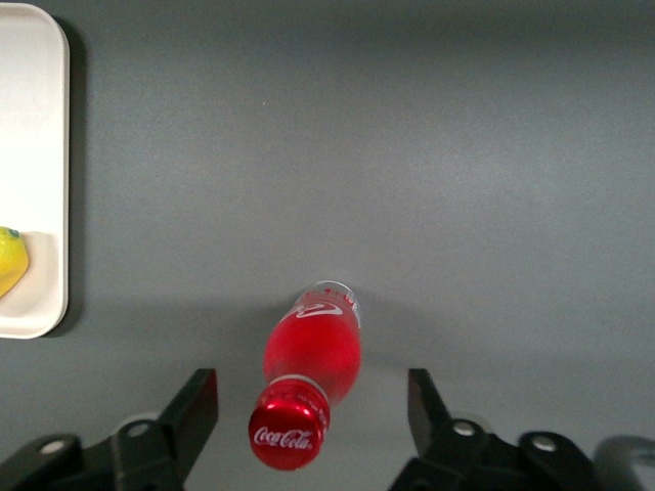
### How far from the camera would you say the spot at pixel x=501, y=436 is (cm)? Tell me briefly.
Estimated at 31.4 cm.

### At which pixel can you see the coke bottle, and how far away, in cm?
x=307, y=378, 14.5 cm

### The spot at pixel x=263, y=208 is how far from the camera (cm)? Tell me briefly.
Looks like 31.5 cm.

